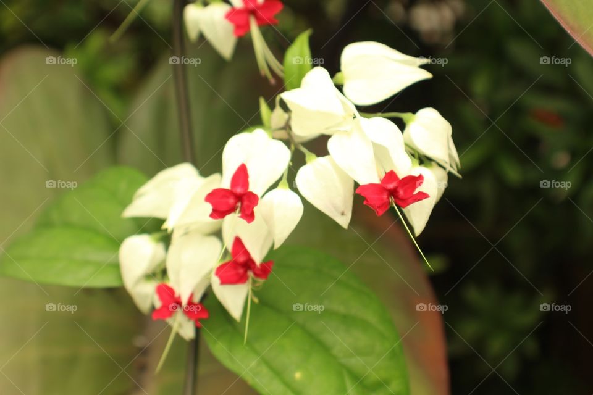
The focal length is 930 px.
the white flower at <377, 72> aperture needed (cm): 1.7
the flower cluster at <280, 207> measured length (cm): 10.6
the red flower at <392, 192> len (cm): 1.8
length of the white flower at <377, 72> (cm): 2.5
